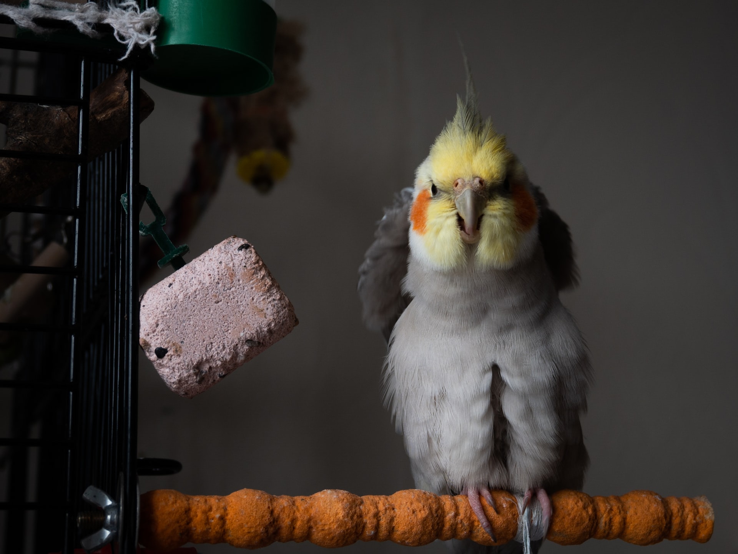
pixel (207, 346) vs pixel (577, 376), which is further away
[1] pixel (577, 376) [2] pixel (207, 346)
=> [1] pixel (577, 376)
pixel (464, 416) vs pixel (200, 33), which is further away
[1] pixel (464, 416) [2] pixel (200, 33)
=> [1] pixel (464, 416)
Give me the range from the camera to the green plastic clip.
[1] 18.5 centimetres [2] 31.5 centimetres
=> [2] 31.5 centimetres
